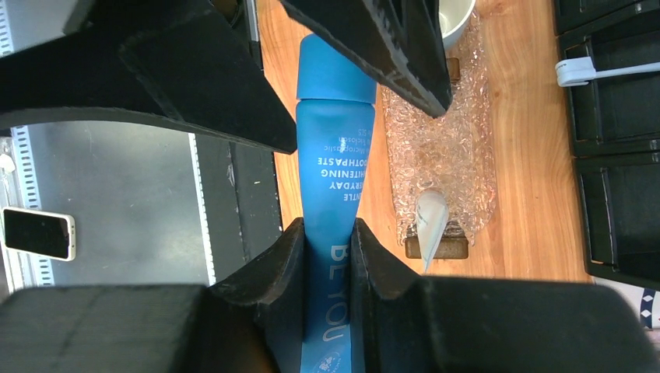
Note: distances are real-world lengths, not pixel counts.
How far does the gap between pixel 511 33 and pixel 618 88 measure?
11.9 cm

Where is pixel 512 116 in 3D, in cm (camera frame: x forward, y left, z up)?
(36.9, -20.6, 7.5)

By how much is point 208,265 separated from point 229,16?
1.158 feet

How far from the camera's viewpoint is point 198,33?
0.130 m

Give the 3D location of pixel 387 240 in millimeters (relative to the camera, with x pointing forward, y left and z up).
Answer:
(423, -77, -71)

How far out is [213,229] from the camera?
48.9cm

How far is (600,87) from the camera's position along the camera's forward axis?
340mm

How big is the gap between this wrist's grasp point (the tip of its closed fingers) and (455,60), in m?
0.242

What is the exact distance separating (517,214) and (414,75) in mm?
352

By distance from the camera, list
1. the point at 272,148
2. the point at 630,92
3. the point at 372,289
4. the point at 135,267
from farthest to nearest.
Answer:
the point at 135,267 → the point at 630,92 → the point at 272,148 → the point at 372,289

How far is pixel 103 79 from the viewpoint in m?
0.104

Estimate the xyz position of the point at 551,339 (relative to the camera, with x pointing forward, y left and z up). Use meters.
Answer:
(0.031, -0.021, -0.014)

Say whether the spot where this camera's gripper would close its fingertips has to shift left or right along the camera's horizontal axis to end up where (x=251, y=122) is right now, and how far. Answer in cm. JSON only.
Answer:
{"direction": "left", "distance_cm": 2.6}

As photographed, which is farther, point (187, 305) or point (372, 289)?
point (372, 289)

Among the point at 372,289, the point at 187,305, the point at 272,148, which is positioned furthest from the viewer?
the point at 272,148

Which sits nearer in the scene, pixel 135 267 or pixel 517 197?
pixel 517 197

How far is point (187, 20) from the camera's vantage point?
0.417ft

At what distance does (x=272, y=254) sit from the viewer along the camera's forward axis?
0.097 meters

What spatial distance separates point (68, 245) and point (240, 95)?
619 mm

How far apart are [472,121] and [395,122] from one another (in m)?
0.087

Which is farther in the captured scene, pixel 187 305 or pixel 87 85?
pixel 87 85

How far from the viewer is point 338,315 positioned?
0.389ft

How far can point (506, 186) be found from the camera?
1.237 ft

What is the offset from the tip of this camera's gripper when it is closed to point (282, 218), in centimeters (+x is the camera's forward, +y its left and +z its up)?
(31.3, 5.5, -2.9)

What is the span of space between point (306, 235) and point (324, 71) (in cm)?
5.6

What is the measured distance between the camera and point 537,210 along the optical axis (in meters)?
0.370

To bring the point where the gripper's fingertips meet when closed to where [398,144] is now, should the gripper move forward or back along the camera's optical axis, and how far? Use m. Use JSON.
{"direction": "forward", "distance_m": 0.256}
